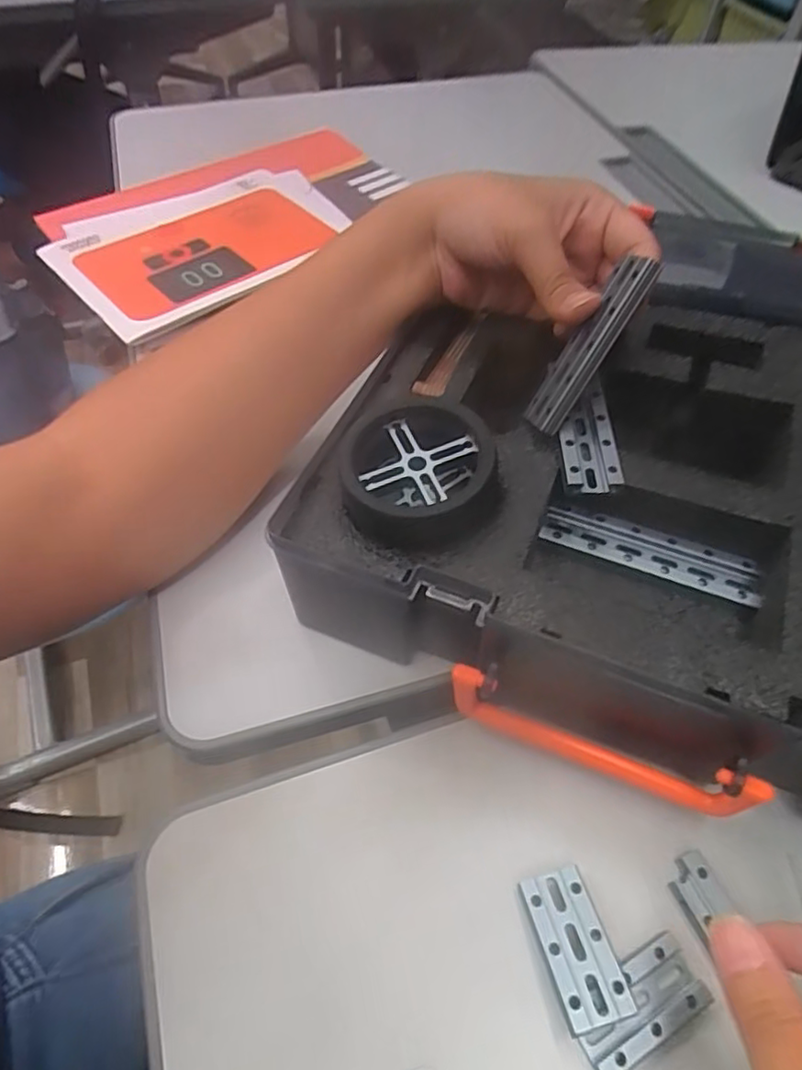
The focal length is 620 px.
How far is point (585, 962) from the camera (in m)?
0.220
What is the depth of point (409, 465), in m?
0.251
